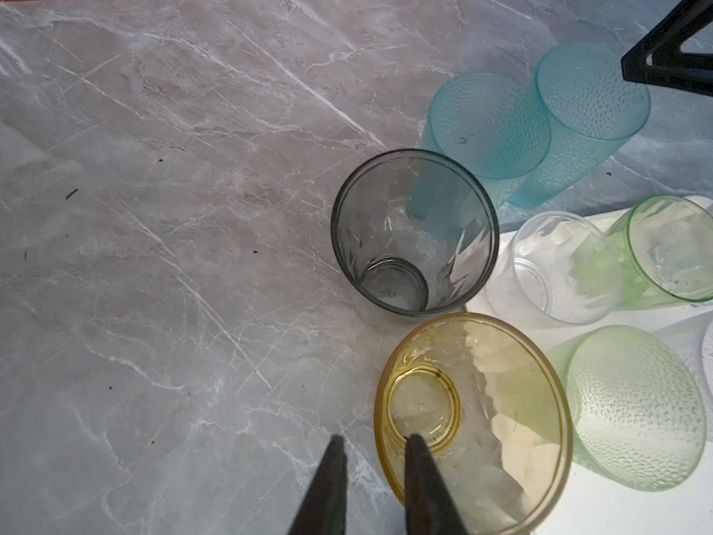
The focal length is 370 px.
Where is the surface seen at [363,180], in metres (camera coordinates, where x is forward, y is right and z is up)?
(0.194, 0.004, 0.044)

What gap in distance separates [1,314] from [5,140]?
0.16 meters

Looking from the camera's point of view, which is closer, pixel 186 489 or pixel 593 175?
pixel 186 489

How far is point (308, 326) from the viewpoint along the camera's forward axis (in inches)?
12.02

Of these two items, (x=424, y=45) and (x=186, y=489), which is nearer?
(x=186, y=489)

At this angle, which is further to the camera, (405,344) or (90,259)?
(90,259)

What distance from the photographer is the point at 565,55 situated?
0.25 meters

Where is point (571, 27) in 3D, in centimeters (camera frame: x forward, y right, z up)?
(40.2, 25.3, 26.4)

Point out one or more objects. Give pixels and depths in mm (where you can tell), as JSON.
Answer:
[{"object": "yellow tumbler", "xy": [489, 438]}, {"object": "teal glass", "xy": [489, 125]}, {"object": "yellow glass", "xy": [500, 408]}, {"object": "tabletop", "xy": [122, 266], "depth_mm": 320}]

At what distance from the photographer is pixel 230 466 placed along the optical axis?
0.28 meters

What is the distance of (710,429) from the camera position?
7.88 inches

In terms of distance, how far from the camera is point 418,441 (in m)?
0.09

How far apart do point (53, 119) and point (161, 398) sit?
0.902ft

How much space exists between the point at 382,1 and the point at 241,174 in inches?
10.13

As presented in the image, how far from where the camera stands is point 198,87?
37.3cm

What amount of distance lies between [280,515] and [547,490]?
19.3 centimetres

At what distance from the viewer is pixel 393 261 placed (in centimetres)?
31.3

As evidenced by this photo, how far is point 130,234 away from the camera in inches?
12.91
